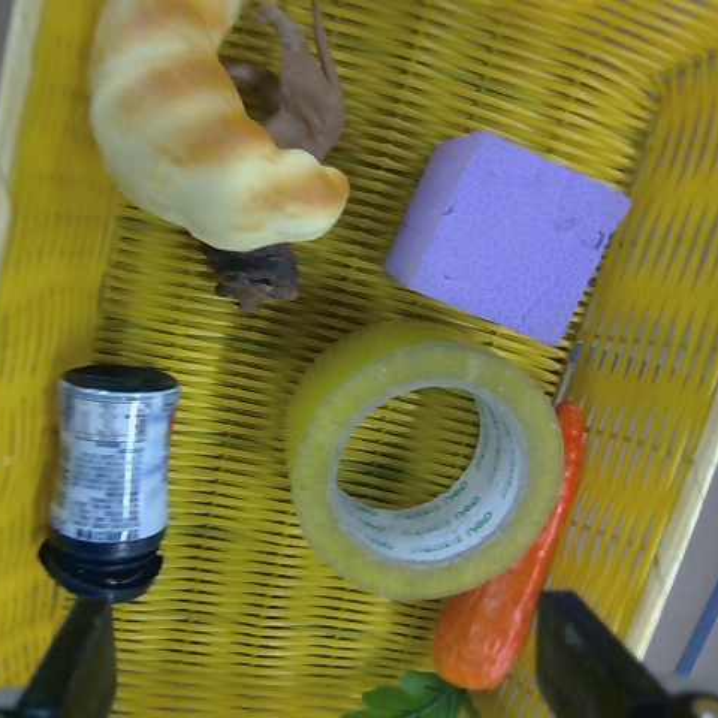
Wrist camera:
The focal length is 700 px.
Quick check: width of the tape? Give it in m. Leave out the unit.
0.115
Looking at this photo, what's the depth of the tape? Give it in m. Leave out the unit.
0.296
